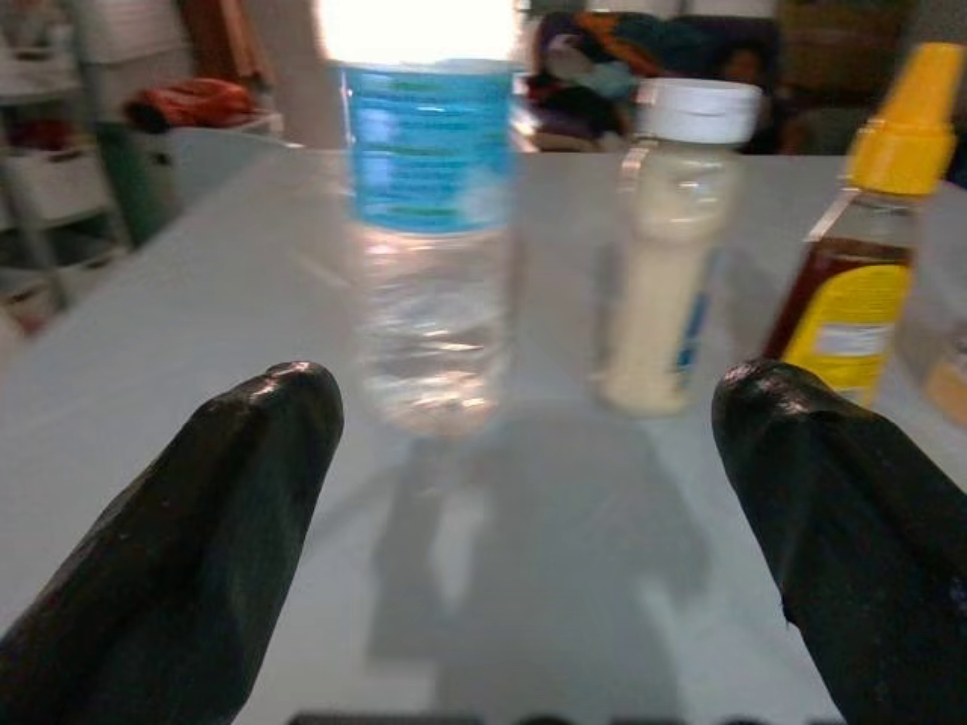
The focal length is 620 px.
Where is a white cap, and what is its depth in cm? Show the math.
Location: (680, 109)
Edge pixels: (639, 107), (758, 115)
Apparent size = sqrt((758 - 639)**2 + (115 - 107)**2) = 119 px
Real size ~ 4.3 cm
Depth = focal length * real size / apparent size = 620 * 4.3 / 119 = 22.4 cm
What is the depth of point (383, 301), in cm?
22.8
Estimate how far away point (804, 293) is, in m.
0.253
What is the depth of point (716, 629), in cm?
19.0
